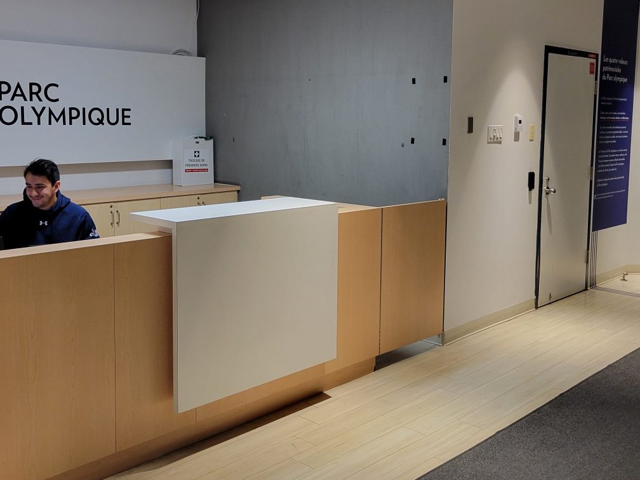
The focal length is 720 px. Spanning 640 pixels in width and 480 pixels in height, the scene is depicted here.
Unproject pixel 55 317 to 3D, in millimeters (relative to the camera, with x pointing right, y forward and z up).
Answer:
(-1031, 2769, -301)

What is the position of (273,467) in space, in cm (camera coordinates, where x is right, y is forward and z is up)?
(-21, 321, -101)

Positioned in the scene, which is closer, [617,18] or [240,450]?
[240,450]

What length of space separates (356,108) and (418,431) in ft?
8.49

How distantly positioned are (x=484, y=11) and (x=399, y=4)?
574mm

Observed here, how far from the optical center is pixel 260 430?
11.9 ft

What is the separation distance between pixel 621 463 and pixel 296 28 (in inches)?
155

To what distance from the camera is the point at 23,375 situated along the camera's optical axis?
8.82 feet

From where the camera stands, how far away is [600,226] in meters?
6.76

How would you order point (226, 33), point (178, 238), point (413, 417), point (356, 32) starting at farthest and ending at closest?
point (226, 33)
point (356, 32)
point (413, 417)
point (178, 238)

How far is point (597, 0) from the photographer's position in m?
6.27

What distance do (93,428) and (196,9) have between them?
4711mm

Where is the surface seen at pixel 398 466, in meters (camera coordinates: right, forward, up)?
(0.35, 3.26, -1.01)

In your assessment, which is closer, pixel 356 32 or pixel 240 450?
pixel 240 450

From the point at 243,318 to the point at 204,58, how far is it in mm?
3888

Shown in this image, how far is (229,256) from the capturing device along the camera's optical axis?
329 cm

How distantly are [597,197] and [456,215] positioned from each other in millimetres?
2295

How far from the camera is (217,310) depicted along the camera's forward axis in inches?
129

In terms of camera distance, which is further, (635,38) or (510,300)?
(635,38)

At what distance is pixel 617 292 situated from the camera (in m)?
6.64

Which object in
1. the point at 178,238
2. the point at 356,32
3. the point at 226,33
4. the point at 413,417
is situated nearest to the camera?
the point at 178,238

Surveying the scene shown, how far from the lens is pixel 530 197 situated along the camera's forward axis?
5.74 metres

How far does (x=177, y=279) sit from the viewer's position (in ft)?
10.1
